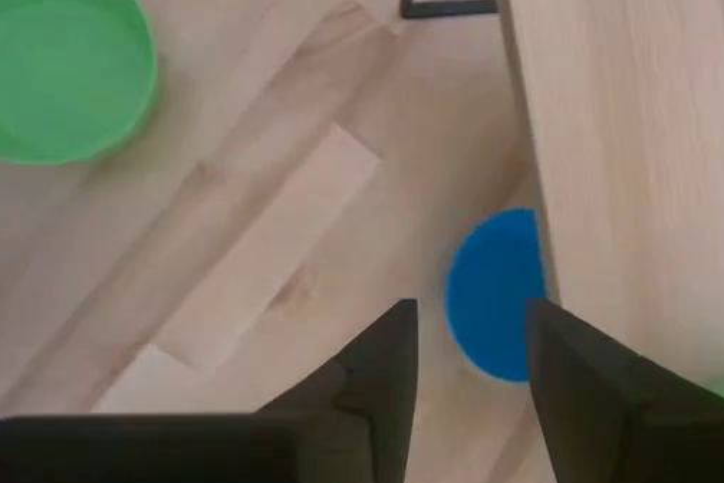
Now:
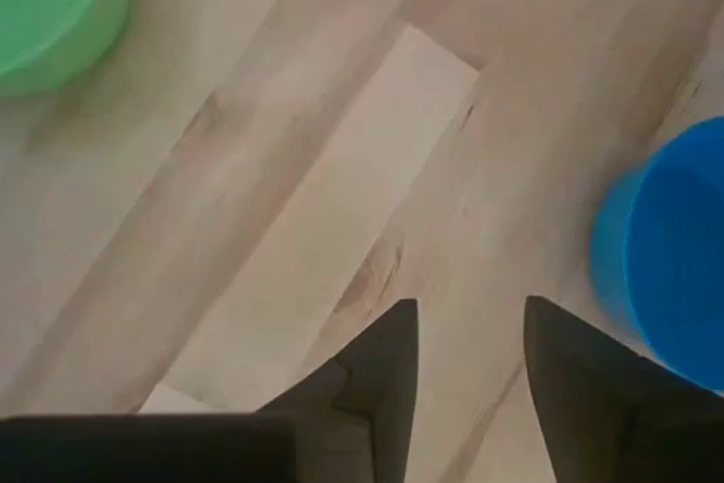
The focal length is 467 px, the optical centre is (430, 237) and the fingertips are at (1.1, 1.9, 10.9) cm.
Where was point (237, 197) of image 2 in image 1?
[211, 229]
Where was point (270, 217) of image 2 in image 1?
[231, 243]
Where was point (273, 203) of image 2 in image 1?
[234, 234]
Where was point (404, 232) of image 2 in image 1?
[318, 262]
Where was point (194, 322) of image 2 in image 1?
[174, 306]
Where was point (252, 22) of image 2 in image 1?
[232, 118]
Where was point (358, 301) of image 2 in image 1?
[286, 302]
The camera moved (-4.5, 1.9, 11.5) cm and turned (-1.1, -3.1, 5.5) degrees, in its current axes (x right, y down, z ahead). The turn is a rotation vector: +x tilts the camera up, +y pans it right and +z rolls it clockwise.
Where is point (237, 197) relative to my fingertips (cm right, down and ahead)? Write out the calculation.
Match in image 1: (211, 229)
Lens distortion: small
With the camera's turn undone = (211, 229) rotated by (1.1, 3.1, -5.5) degrees = (241, 240)
Shift in y = 240 - 197 = 43 px
Pixels from centre = 240 - 237 = 3 px
Depth = (focal length · move down - pixels from centre · move ahead) / shift = (467 · 1.9 - 3 · 11.5) / 43 = (887.3 - 34.5) / 43 = 852.8 / 43 = 19.8 cm
Right of the camera = (x - centre x) · depth / focal length = (237 - 430) · 19.8 / 467 = -8.2 cm
Down from the camera = (y - centre y) · depth / focal length = (197 - 237) · 19.8 / 467 = -1.7 cm
Offset = (right, down, depth) - fingertips = (-8.2, -1.7, 19.8) - (1.1, 1.9, 10.9) = (-9.3, -3.6, 8.9) cm
Between the fingers? no
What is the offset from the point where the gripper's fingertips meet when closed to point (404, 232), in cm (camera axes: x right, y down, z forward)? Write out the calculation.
Match in image 1: (318, 262)
Lens distortion: small
With the camera's turn undone = (318, 262) rotated by (1.1, 3.1, -5.5) degrees = (347, 262)
Shift in x = 347 - 404 = -57 px
Pixels from centre = 347 - 430 = -83 px
Depth = (focal length · move right - pixels from centre · move ahead) / shift = (467 · (-4.5) - (-83) · 11.5) / (-57) = (-2101.5 - (-954.5)) / (-57) = -1147 / (-57) = 20.1 cm
Right of the camera = (x - centre x) · depth / focal length = (404 - 430) · 20.1 / 467 = -1.1 cm
Down from the camera = (y - centre y) · depth / focal length = (232 - 237) · 20.1 / 467 = -0.2 cm
Offset = (right, down, depth) - fingertips = (-1.1, -0.2, 20.1) - (1.1, 1.9, 10.9) = (-2.2, -2.1, 9.2) cm
Between the fingers? no
